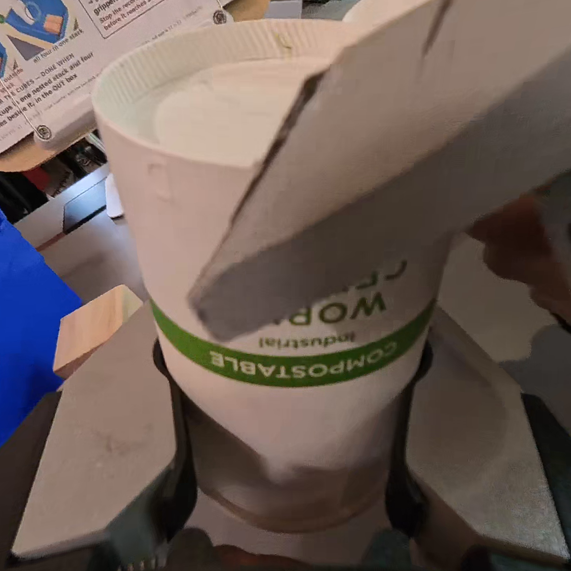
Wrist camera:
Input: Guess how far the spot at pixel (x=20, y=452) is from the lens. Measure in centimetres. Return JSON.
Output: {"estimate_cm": 7.1}
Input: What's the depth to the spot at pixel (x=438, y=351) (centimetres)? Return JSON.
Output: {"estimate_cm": 9.9}
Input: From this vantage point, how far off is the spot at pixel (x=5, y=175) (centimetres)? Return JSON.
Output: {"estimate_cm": 194.0}
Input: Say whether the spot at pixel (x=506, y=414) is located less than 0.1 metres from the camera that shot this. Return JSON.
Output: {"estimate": true}
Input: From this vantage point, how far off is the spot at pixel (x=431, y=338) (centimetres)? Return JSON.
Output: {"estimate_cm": 10.4}
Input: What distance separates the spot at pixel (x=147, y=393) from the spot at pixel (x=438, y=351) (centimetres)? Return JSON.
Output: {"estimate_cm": 7.3}
